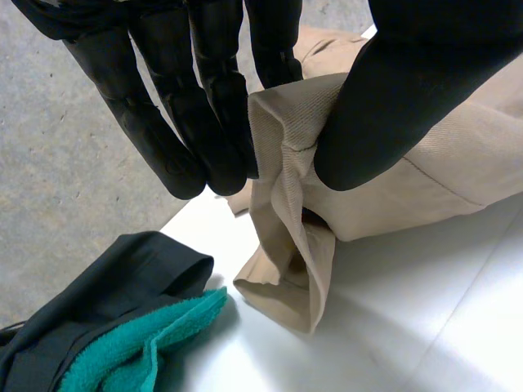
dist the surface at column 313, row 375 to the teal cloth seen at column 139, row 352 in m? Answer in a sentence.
In the real scene, the surface at column 313, row 375 and the teal cloth seen at column 139, row 352 are separated by 0.137 m, point to point.
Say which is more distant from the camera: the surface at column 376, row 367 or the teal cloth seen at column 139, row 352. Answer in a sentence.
Of the surface at column 376, row 367 and the teal cloth seen at column 139, row 352, the camera is farther from the teal cloth seen at column 139, row 352.
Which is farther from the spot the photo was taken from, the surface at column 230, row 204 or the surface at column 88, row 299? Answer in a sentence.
As for the surface at column 230, row 204 and the surface at column 88, row 299, the farther away is the surface at column 230, row 204.
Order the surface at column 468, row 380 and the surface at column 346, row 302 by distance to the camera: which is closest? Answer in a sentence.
Between the surface at column 468, row 380 and the surface at column 346, row 302, the one more in the foreground is the surface at column 468, row 380.
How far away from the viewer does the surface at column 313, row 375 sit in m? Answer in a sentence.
The range from the camera to the surface at column 313, row 375 is 0.213 m.
